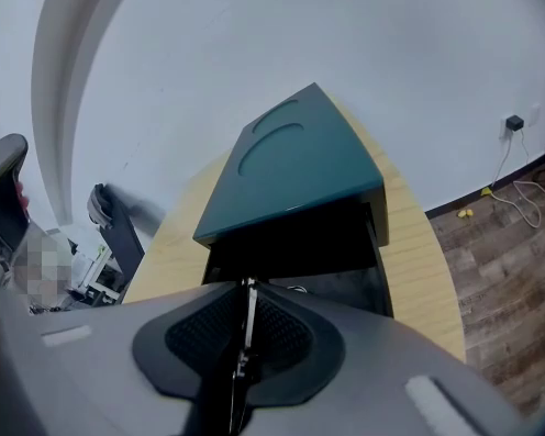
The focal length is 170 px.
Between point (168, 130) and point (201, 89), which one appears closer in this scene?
point (201, 89)

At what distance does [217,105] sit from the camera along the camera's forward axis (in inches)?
16.17

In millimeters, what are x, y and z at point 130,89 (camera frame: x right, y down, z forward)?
(-456, -427, 334)

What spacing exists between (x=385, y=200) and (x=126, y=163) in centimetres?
93.5

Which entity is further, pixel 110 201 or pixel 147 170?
pixel 110 201

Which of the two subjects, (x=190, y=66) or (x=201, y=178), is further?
(x=201, y=178)

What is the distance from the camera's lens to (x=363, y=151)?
0.092 metres

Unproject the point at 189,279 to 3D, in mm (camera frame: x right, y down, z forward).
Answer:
(-131, 102, 240)

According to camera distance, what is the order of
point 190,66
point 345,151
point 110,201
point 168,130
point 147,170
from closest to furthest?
point 345,151
point 190,66
point 168,130
point 147,170
point 110,201

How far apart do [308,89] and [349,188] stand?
22.1 centimetres

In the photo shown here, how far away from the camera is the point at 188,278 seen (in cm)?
24.4

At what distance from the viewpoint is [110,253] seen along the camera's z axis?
1204 millimetres

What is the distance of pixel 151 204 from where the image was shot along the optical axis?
828mm

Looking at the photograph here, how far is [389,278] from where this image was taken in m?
0.105

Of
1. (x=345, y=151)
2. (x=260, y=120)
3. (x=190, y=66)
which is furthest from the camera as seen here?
(x=190, y=66)

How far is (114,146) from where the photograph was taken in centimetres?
50.8

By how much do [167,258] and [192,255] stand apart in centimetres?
10.8

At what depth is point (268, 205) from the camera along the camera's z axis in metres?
0.113

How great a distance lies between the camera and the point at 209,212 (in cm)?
15.4

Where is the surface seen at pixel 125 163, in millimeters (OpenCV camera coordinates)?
(-693, -259, 583)

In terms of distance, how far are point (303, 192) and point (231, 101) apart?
455mm

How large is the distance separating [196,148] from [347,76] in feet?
1.734

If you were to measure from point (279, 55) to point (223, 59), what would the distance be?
0.144m
